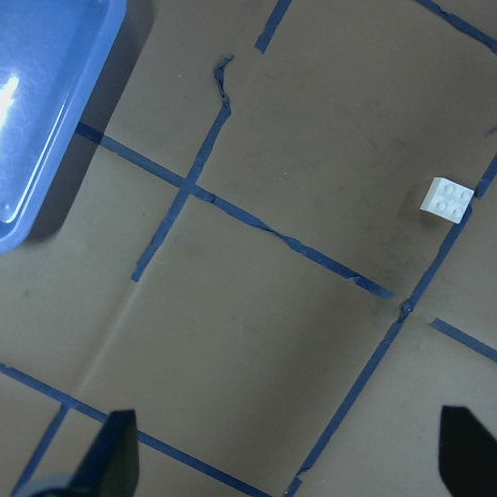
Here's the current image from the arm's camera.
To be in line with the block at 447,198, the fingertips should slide 16.2cm to the right.
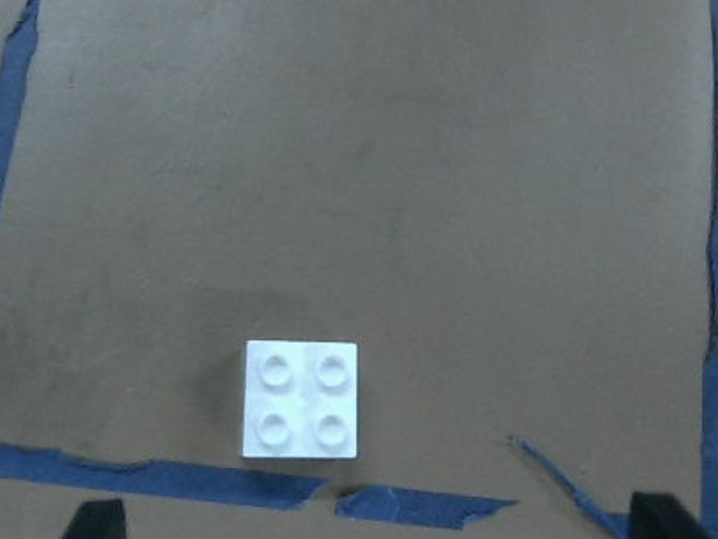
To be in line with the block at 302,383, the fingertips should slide 1.5cm to the left.
